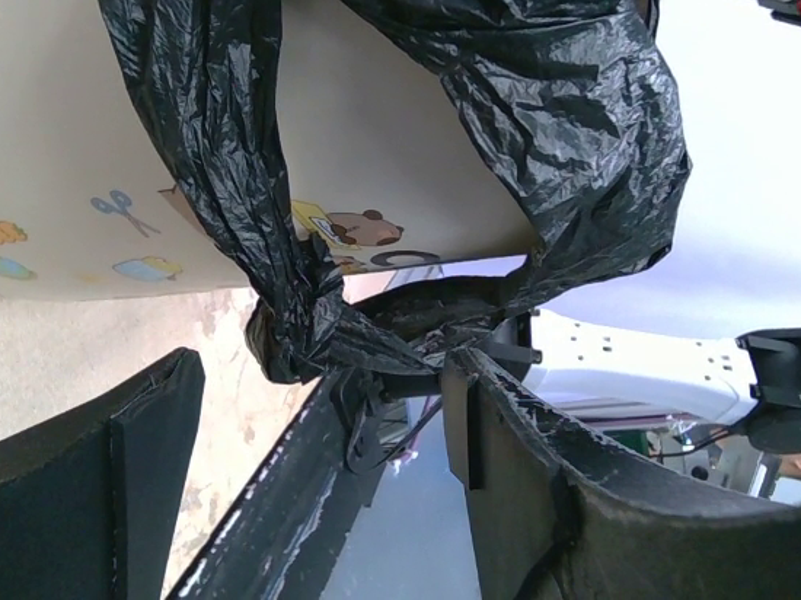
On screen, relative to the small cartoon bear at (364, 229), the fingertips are lower.
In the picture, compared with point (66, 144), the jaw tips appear lower.
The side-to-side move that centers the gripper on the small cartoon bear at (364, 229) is 0.8 cm right.
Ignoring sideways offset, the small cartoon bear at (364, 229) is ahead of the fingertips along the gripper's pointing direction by 3.7 cm.
